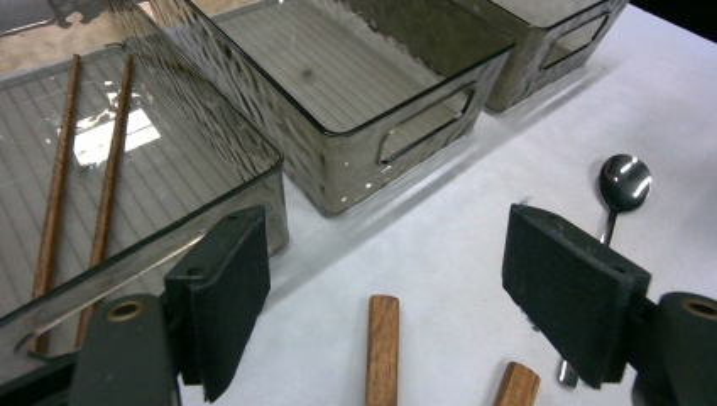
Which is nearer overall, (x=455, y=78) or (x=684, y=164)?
(x=455, y=78)

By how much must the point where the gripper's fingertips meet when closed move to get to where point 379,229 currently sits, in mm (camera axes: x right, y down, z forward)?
(4, 9, 123)

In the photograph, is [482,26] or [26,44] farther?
[26,44]

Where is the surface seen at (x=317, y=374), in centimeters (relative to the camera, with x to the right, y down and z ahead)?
(-2.1, 8.7, 18.5)

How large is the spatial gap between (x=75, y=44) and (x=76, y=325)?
241 mm

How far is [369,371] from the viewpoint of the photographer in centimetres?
17.6

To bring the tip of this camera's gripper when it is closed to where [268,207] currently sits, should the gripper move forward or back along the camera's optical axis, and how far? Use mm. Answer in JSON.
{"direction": "forward", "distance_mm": 64}

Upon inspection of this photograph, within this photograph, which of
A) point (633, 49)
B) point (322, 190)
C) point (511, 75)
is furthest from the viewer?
point (633, 49)

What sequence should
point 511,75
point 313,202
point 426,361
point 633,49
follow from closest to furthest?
point 426,361 < point 313,202 < point 511,75 < point 633,49

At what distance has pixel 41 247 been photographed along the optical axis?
0.205 meters

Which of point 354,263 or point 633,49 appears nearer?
point 354,263

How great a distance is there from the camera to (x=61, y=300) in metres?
0.126

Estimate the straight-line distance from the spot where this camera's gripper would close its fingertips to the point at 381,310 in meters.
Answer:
0.096

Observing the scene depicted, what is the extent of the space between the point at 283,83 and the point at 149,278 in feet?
0.666

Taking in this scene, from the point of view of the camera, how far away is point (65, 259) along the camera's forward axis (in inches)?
8.07

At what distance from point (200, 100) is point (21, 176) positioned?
131 millimetres

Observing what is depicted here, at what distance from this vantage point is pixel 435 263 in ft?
0.743

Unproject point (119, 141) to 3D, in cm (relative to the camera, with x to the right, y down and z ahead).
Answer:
(-16.8, -4.4, 25.6)

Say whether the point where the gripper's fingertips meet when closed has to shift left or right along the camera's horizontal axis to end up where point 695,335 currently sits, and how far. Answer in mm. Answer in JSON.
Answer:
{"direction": "right", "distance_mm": 41}

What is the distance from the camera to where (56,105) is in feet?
0.896

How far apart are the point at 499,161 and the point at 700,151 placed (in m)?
0.182

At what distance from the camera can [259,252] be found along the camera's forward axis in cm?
9.2

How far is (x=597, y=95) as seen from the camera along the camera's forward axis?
0.339 metres

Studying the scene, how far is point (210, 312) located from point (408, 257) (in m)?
0.171

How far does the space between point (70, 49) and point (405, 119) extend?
0.956ft

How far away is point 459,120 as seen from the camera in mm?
259

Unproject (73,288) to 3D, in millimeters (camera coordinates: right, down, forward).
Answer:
(-99, 29, 126)
